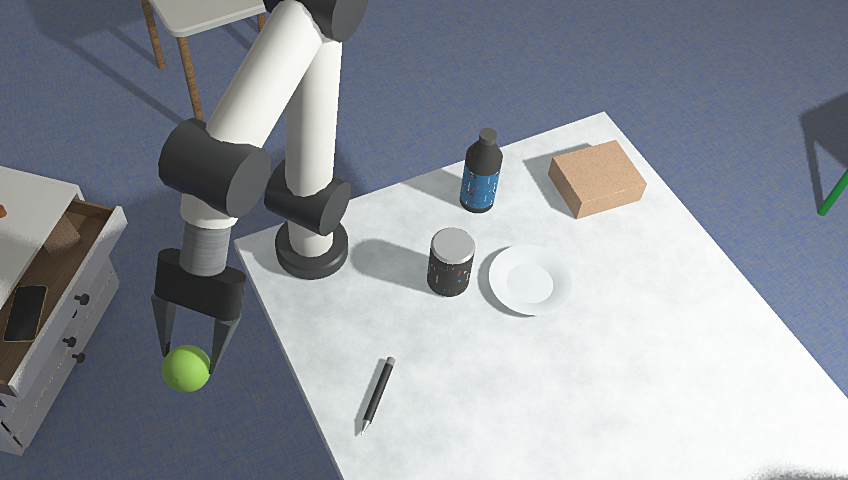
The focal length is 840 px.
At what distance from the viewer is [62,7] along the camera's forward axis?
10.040ft

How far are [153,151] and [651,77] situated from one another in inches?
68.97

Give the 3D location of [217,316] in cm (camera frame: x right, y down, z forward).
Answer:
(-28.4, 10.5, 115.2)

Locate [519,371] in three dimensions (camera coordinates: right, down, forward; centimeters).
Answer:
(15.6, 21.5, 137.2)

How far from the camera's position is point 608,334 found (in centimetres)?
142.4

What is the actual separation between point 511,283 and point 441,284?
134mm

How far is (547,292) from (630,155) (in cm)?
38.7

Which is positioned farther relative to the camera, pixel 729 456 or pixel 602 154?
pixel 602 154

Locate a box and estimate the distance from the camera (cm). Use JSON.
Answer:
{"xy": [596, 179], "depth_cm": 156.0}

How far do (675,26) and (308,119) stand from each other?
7.840 ft

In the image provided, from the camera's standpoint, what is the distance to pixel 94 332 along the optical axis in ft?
7.515

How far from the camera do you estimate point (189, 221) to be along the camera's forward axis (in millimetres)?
1082

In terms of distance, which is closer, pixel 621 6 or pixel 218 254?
pixel 218 254

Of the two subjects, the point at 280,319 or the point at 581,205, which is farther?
the point at 581,205

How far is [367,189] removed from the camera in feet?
8.676

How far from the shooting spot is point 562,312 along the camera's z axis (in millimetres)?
1444

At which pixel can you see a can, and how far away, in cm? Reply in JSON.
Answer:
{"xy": [450, 262], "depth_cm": 136.1}

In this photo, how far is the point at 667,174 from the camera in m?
2.758

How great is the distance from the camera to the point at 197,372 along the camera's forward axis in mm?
1197
